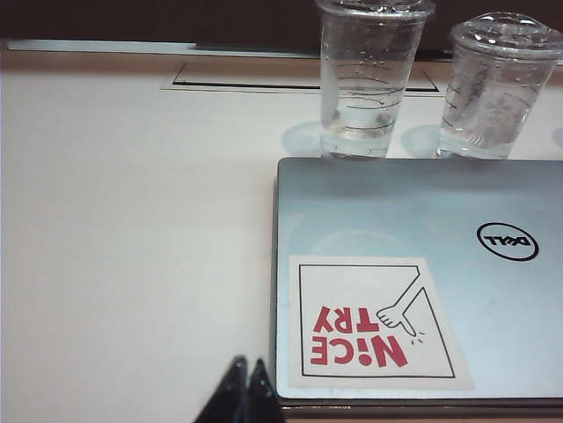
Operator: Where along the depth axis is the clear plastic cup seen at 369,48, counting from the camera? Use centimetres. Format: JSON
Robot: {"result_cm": 31.0}
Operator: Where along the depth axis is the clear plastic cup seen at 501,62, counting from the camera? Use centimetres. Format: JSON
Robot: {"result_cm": 31.6}
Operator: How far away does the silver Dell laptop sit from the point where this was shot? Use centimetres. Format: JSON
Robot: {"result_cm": 24.6}
